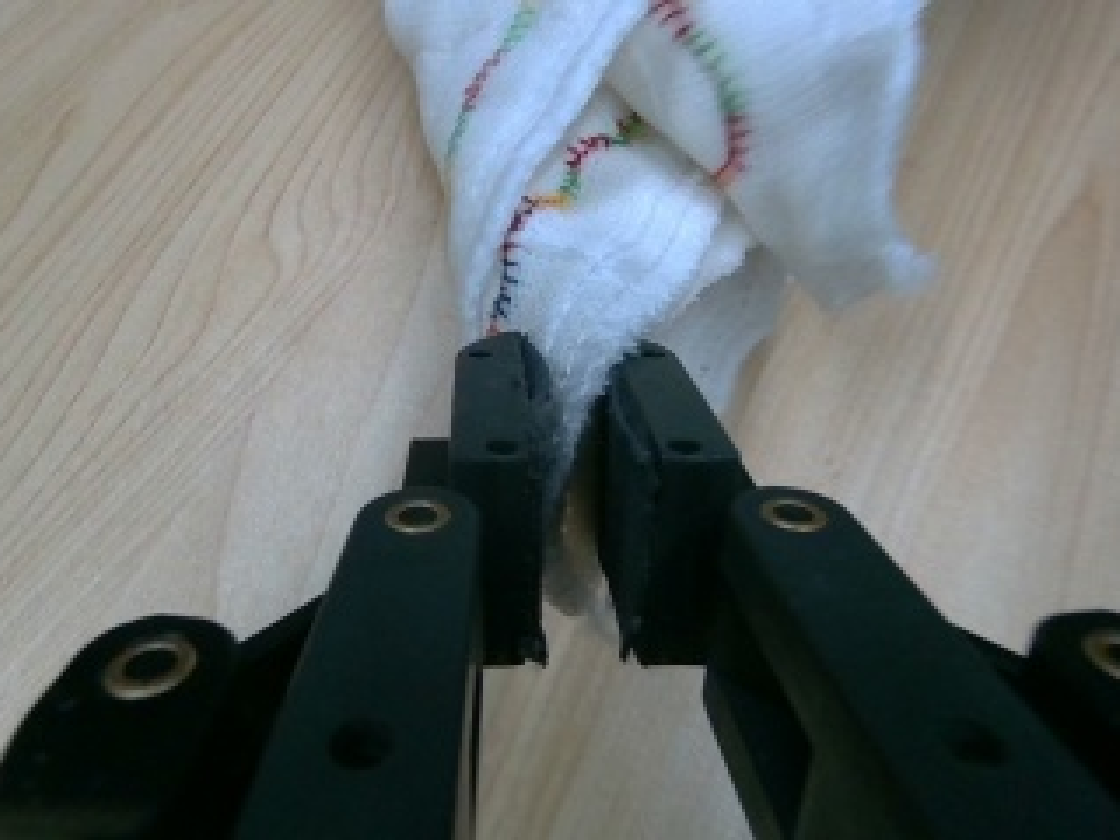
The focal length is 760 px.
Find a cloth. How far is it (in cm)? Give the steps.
Location: (663, 134)
Edge pixels: (448, 245), (900, 233)
Size in pixels = √((900 − 448)² + (245 − 233)²) = 452 px
Real size ≈ 6.5 cm
Distance = focal length × real size ÷ size in pixels = 760 × 6.5 ÷ 452 = 10.9 cm
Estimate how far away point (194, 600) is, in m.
0.14
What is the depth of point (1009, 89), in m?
0.19
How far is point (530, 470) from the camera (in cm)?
8.3
